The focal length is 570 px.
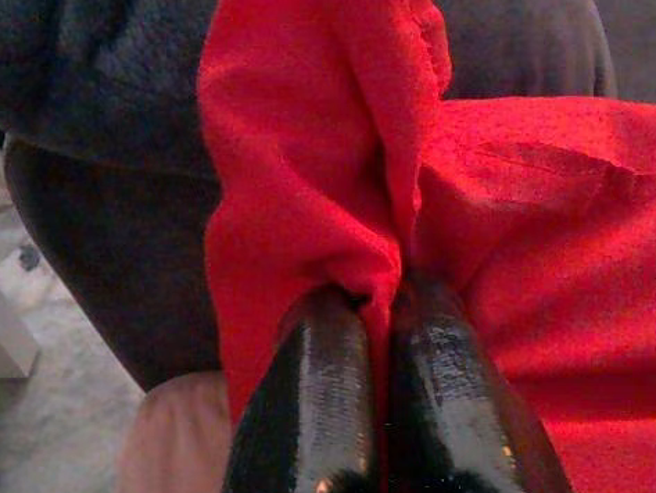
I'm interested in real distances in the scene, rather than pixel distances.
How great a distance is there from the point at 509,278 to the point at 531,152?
2.4 centimetres

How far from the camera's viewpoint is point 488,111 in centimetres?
11.4

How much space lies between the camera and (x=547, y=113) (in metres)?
0.115

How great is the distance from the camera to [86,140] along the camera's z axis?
0.168 metres

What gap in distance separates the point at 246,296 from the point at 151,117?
0.267 ft

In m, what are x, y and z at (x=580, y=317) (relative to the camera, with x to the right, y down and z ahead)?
(0.044, 0.012, 0.097)

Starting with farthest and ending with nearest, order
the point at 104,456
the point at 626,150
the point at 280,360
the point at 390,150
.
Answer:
the point at 104,456 > the point at 626,150 > the point at 390,150 > the point at 280,360

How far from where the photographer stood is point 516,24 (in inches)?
6.42

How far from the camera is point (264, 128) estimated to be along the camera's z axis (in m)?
0.093

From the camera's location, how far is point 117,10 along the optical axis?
14.5cm

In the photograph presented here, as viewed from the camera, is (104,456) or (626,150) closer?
(626,150)

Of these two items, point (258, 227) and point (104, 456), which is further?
point (104, 456)

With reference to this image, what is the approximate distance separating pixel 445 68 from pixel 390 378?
1.91 inches

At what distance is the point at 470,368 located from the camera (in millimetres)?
65

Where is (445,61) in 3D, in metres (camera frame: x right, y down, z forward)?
(0.018, -0.029, 0.088)

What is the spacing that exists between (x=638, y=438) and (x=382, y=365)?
1.73 inches

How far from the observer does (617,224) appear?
0.336 feet

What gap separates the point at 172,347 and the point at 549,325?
0.753 feet

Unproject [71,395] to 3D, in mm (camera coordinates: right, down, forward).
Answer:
(-304, 176, 656)

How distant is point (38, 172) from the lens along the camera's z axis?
20.7 cm

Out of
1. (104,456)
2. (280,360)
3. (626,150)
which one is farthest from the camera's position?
(104,456)

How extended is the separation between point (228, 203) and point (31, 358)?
0.692 metres

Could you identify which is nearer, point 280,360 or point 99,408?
point 280,360
